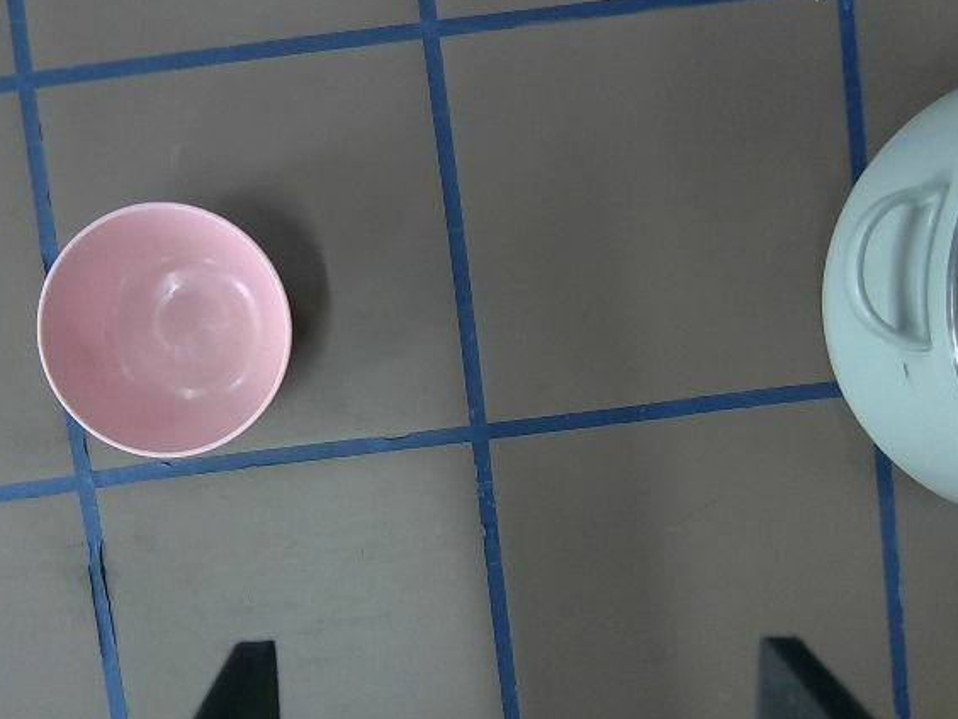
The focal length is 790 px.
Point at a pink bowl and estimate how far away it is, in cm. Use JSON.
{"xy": [165, 320], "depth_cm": 46.2}
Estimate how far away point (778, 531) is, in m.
0.475
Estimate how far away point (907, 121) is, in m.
0.460
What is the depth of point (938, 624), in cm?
47.8
